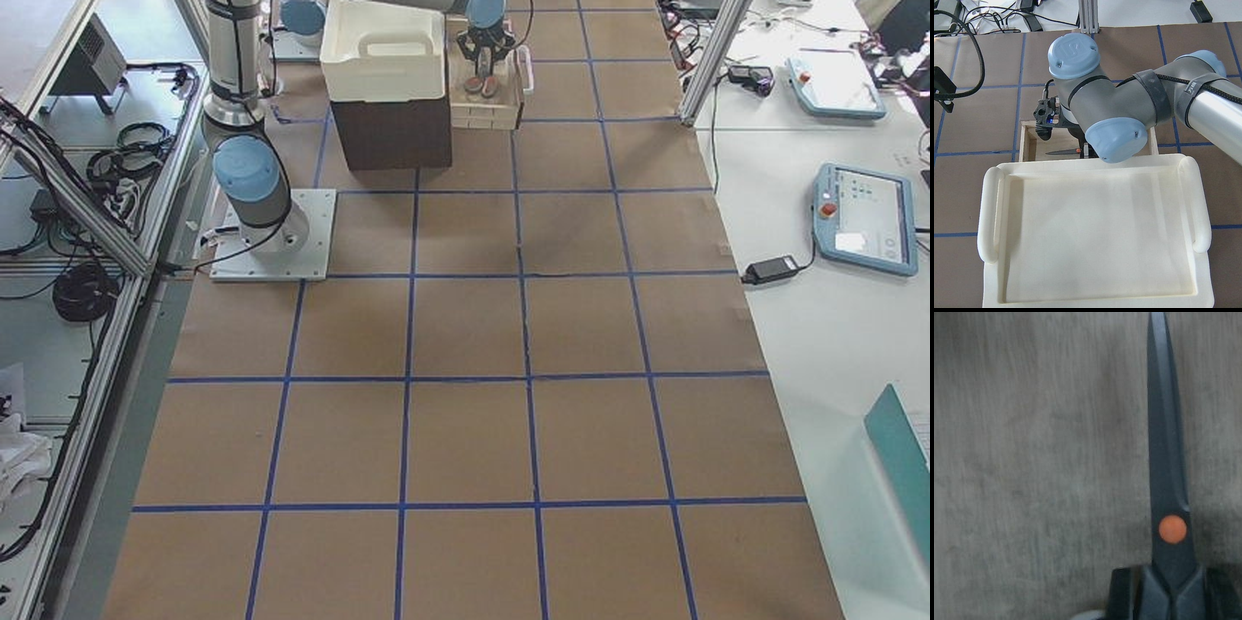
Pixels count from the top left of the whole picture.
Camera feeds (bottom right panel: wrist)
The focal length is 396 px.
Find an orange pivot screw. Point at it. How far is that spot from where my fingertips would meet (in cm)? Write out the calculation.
Where the fingertips would meet: at (1168, 593), depth: about 16.0 cm
Orange pivot screw: at (1172, 528), depth: about 14.2 cm
Forward = object depth - fingertip depth = 14.2 - 16.0 = -1.8 cm
Right of the fingertips: about 0.0 cm
Down from the fingertips: about -3.0 cm
Distance = sqrt(forward^2 + right^2 + down^2) = sqrt((-1.8)^2 + 0.0^2 + (-3.0)^2) = 3.5 cm
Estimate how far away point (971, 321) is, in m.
0.15
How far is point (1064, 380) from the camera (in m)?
0.15
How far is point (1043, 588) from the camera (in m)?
0.17
